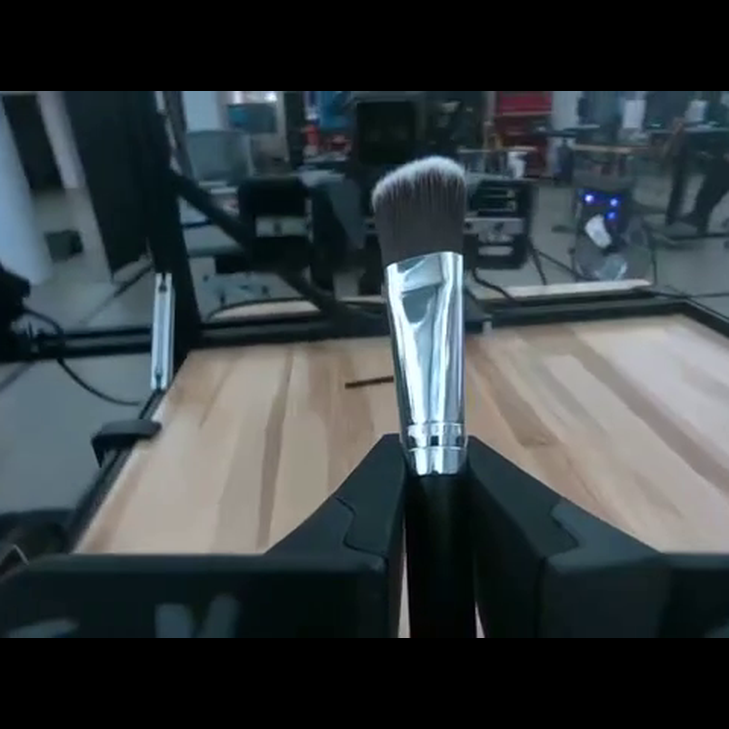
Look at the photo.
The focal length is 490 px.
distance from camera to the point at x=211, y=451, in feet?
1.6
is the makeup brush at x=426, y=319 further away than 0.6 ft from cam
no
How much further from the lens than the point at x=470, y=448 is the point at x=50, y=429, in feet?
7.1
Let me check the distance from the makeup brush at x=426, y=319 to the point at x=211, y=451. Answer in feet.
1.4
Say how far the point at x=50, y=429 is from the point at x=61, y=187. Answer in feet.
10.5
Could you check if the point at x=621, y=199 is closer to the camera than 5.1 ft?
no
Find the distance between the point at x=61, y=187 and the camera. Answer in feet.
14.8
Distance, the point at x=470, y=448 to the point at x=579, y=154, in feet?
15.6
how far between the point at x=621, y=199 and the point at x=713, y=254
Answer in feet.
3.6
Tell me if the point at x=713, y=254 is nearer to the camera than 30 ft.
yes
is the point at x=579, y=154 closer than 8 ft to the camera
no
